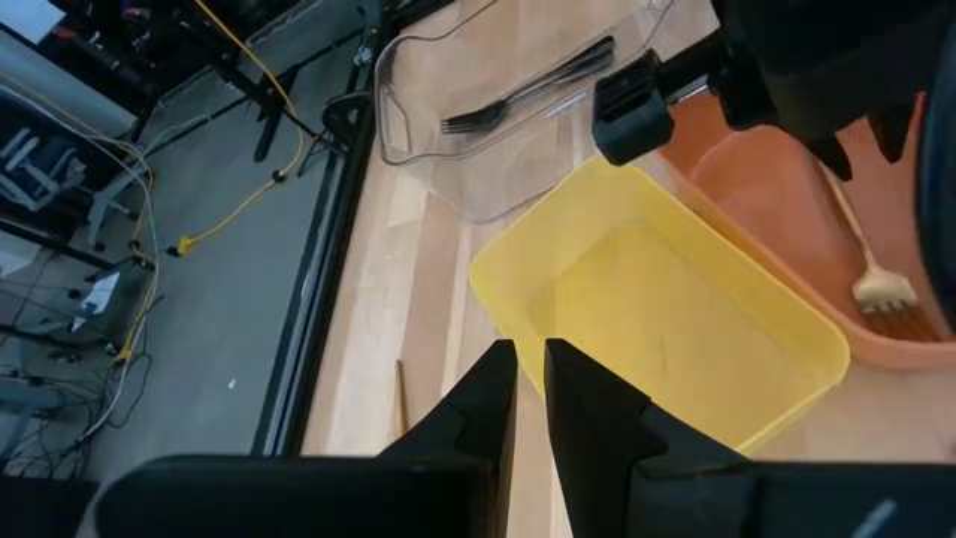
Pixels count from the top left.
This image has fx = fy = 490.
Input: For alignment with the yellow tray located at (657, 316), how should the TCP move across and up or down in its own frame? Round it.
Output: Right 0.10 m and down 0.08 m
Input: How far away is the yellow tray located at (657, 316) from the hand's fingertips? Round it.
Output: Approximately 0.23 m
